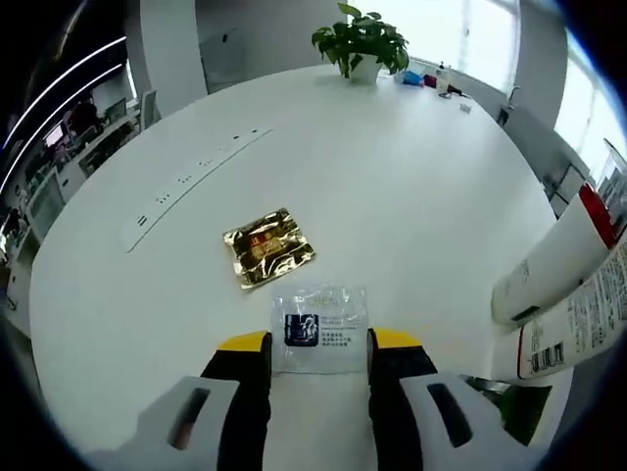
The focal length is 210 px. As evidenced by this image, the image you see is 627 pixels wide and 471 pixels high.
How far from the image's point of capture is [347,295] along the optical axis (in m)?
0.143

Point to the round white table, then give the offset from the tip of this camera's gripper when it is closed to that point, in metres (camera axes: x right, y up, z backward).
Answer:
(410, 185), offset (0.111, 0.108, -0.095)

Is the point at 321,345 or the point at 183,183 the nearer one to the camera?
the point at 321,345

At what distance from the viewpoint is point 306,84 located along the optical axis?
581 millimetres

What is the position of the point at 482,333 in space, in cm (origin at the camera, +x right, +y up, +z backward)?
(13.3, -7.9, -11.3)

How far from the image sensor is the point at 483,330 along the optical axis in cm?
11.5

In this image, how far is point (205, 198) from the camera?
0.211 meters

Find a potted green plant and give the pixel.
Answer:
(361,39)

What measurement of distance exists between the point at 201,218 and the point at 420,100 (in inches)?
28.21

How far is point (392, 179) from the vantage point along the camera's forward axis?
0.226 metres

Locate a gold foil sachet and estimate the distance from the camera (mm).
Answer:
[265, 246], 168 mm

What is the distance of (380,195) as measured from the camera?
207mm

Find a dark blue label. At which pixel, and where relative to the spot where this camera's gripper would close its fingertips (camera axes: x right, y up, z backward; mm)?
(302, 331), offset (-8, -13, -3)

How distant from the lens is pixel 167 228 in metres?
0.186

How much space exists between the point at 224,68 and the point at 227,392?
11.591 feet

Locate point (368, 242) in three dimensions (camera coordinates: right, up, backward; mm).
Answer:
(43, -6, -171)

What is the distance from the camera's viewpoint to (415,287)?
0.472ft

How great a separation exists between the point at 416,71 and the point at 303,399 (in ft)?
4.067

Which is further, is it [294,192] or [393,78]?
[393,78]

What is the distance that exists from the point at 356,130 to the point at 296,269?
0.863 ft

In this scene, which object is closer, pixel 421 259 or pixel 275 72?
pixel 421 259
